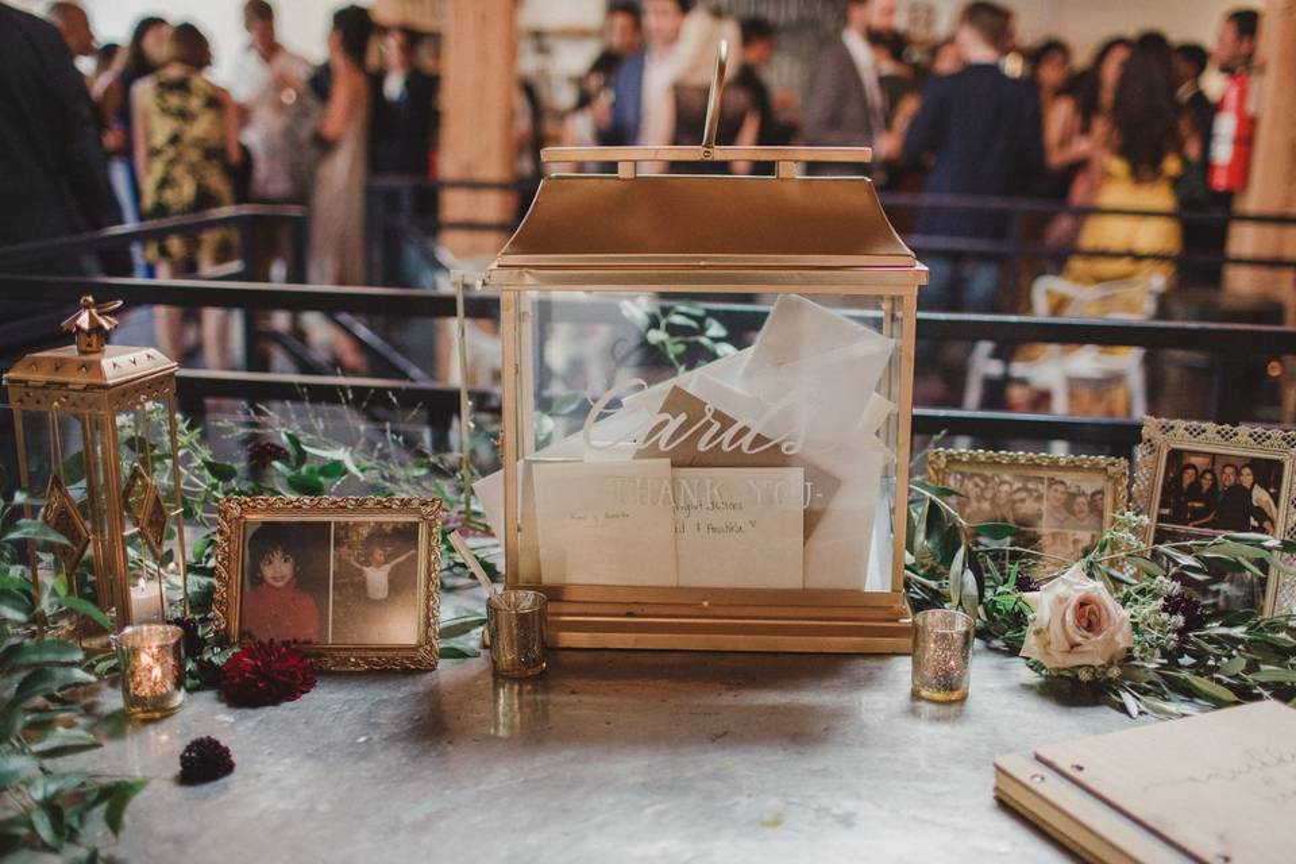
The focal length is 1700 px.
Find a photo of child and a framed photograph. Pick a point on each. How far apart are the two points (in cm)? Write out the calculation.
Photo of child: pixel (375, 583), depth ≈ 142.0 cm
Framed photograph: pixel (334, 578), depth ≈ 142.0 cm
Gap in the image plane ≈ 3.5 cm
Depth gap = 142.0 - 142.0 = 0.0 cm
Straight-line distance = √(gap in the image plane² + depth gap²) = √(3.5² + 0.0²) = 3.5 cm
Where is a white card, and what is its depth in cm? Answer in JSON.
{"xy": [605, 521], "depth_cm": 144.0}
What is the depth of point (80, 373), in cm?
134.0
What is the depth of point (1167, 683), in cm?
140.3
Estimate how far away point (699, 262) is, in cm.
137.8
